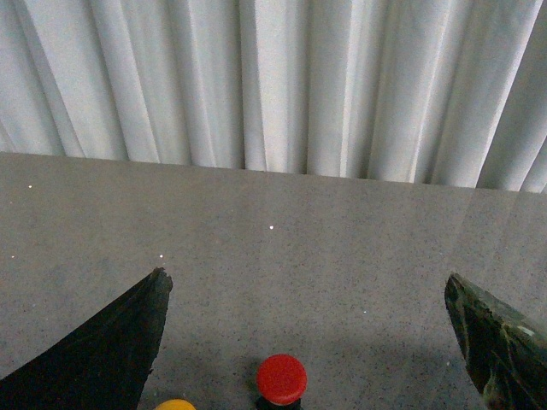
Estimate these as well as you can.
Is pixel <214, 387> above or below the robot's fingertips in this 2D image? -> Below.
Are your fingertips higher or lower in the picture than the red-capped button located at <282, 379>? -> Higher.
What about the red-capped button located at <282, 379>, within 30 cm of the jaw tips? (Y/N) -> Y.
